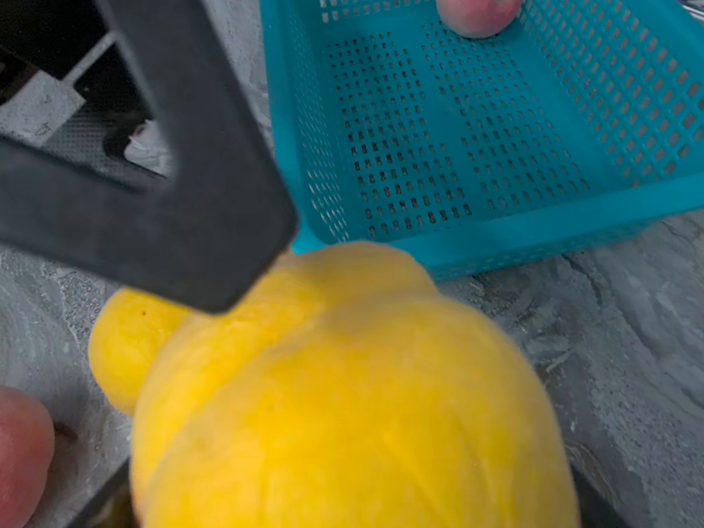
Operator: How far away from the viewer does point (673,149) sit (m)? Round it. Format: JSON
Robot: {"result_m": 0.28}
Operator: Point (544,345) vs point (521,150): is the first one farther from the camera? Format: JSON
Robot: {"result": false}
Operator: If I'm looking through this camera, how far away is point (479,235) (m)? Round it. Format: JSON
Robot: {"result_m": 0.22}
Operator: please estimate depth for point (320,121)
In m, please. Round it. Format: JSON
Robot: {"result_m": 0.36}
